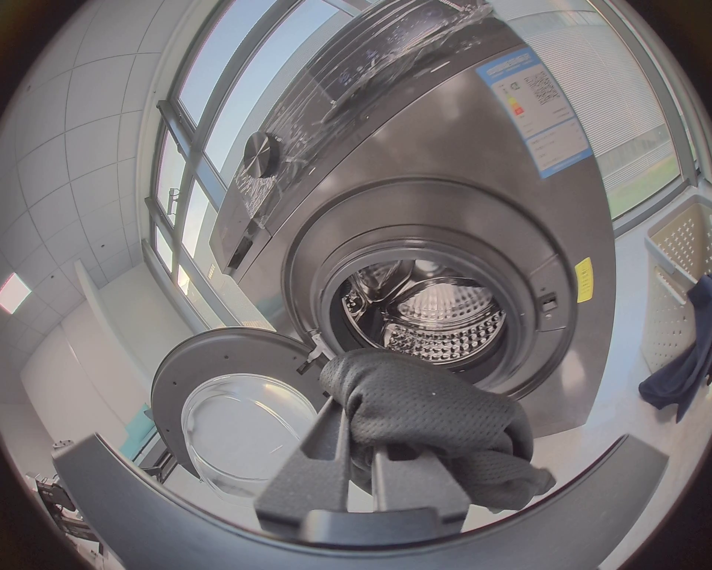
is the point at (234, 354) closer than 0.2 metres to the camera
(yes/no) No.
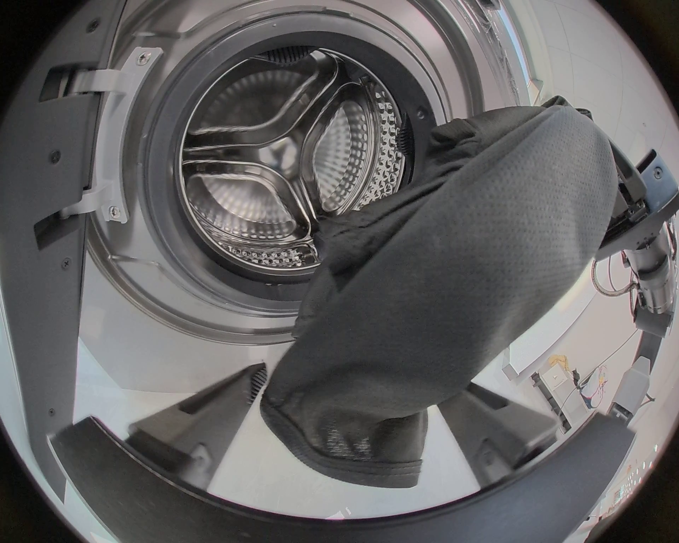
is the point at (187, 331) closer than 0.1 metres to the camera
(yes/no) No.
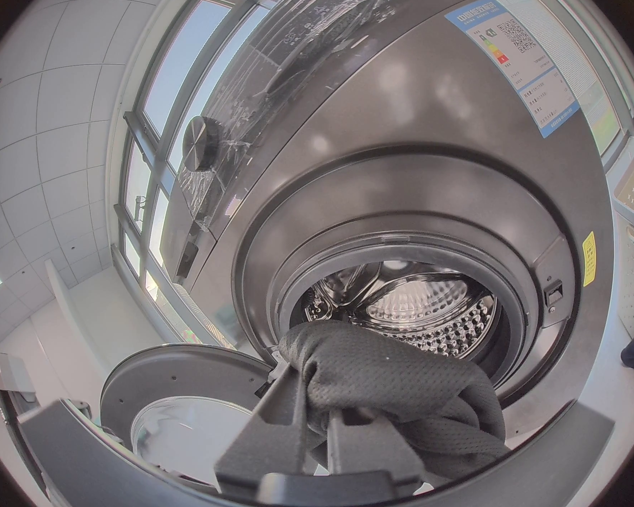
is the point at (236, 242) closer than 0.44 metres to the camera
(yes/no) Yes.
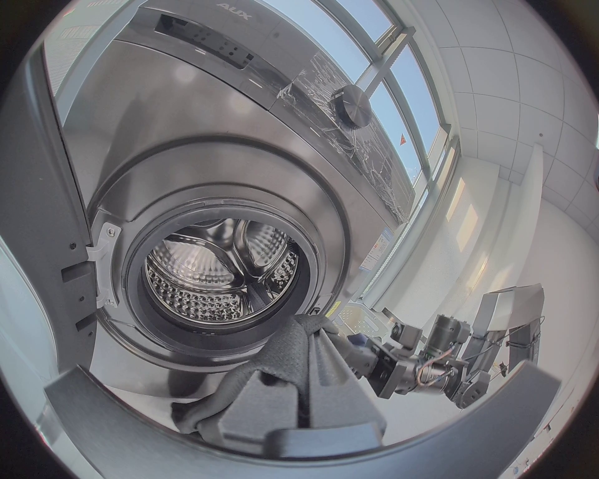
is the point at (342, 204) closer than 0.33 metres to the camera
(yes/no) Yes.
